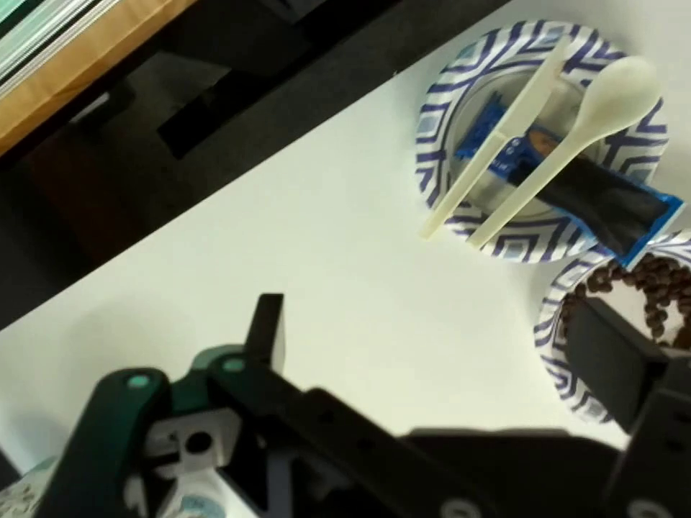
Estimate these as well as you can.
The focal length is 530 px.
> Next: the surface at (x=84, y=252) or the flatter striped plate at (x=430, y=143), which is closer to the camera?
The flatter striped plate at (x=430, y=143).
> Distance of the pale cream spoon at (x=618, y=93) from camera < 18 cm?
No.
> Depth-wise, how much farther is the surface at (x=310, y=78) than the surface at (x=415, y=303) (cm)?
63.6 cm.
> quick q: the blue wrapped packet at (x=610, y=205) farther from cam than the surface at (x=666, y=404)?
Yes.
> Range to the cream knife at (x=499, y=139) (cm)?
33.1 cm.
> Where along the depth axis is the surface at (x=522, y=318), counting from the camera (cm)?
40.4 cm.
